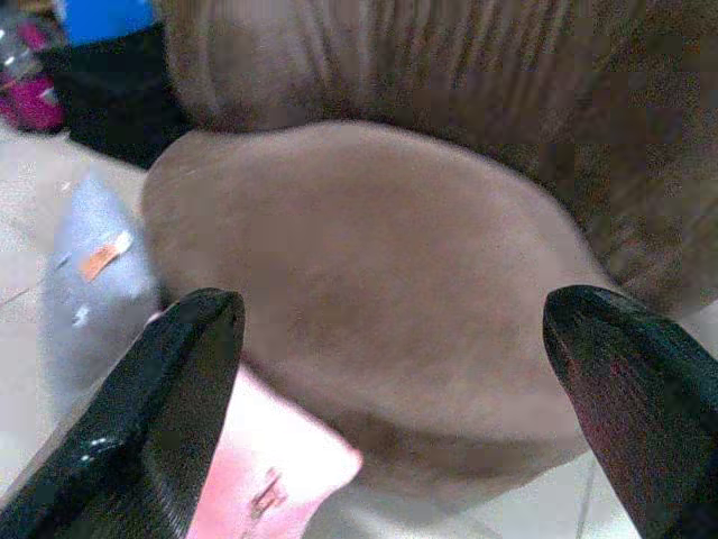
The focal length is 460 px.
A string stretched from the spot at column 275, row 395 to the spot at column 623, row 464 would measure 47.7 centimetres.
The spot at column 274, row 253 lies at roughly 55.2 centimetres from the camera.
The spot at column 415, row 330 and the spot at column 102, row 193 sit about 51.1 centimetres from each other.
In camera coordinates, the spot at column 275, row 395 has a depth of 52.1 centimetres.
In this image, the depth of the spot at column 415, row 330 is roughly 50.2 centimetres.
From the look of it, the spot at column 623, row 464 is 7.8 centimetres from the camera.
